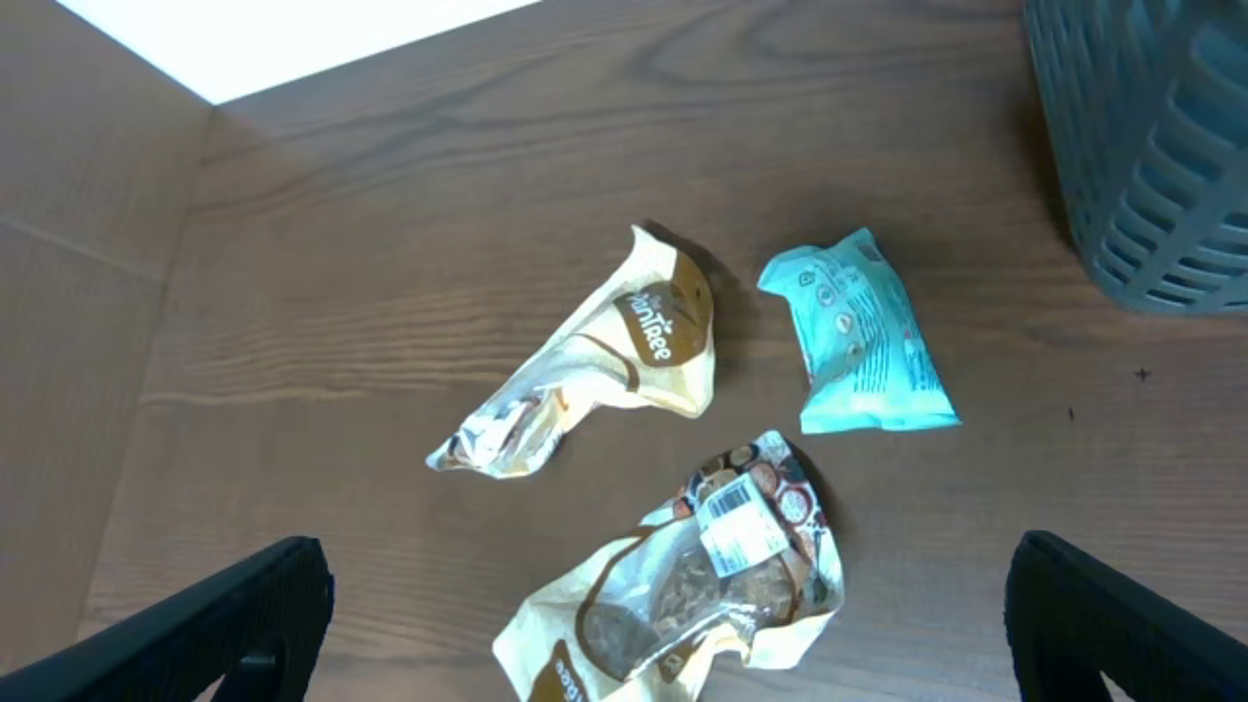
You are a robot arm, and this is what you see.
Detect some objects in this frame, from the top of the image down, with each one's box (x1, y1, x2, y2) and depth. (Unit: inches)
1. dark teal plastic basket: [1026, 0, 1248, 314]; 7.9 in
2. beige brown snack wrapper: [427, 226, 716, 478]; 14.9 in
3. teal plastic packet: [759, 228, 959, 435]; 13.0 in
4. beige brown snack wrapper: [493, 431, 844, 702]; 12.9 in

